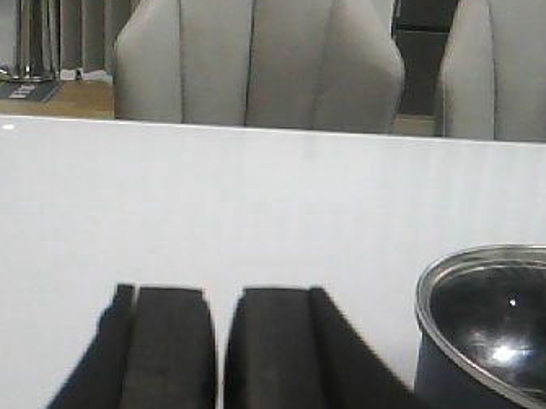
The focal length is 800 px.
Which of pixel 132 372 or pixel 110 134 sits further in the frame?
pixel 110 134

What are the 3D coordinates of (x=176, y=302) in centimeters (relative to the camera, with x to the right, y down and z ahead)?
(-1.3, 1.3, 10.6)

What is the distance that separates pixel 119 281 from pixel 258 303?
0.46 m

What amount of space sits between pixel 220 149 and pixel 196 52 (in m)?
0.47

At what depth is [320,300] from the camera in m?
0.11

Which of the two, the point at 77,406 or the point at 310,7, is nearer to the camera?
the point at 77,406

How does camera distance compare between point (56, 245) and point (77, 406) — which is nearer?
point (77, 406)

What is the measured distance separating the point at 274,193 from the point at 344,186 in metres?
0.07

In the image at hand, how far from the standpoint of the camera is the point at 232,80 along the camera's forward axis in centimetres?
129.8

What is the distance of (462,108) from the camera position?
124.1 cm

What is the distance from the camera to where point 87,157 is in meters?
0.78

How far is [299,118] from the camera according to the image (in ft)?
4.28

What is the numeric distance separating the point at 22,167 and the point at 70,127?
126 millimetres

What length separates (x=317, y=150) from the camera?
2.809 feet

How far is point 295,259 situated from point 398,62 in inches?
27.40

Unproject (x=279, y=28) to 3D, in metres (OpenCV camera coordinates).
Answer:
(0.011, -0.287, 1.292)

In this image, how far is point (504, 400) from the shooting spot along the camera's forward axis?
1.072ft

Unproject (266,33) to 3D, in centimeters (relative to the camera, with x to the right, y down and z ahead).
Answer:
(-1.0, -28.1, 129.8)

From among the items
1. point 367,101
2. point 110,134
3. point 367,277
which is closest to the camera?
point 367,277

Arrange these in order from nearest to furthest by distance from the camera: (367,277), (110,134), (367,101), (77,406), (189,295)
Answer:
1. (77,406)
2. (189,295)
3. (367,277)
4. (110,134)
5. (367,101)

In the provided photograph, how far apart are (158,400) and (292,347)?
2.0 centimetres

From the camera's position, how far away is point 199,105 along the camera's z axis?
1283 mm

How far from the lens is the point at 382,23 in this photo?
1.27 meters
